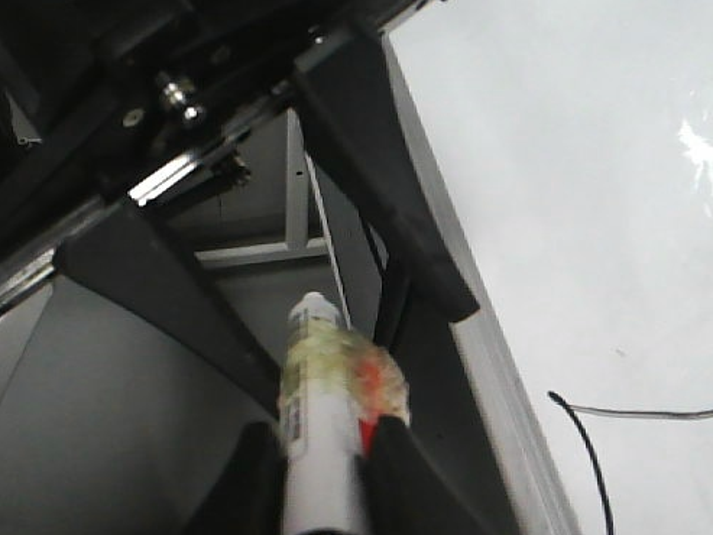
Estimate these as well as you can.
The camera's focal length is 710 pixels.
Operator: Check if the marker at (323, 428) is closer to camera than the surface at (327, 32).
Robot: yes
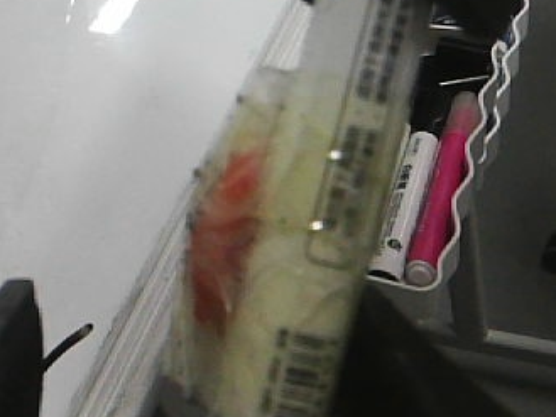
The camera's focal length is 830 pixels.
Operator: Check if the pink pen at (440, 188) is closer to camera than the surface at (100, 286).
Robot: no
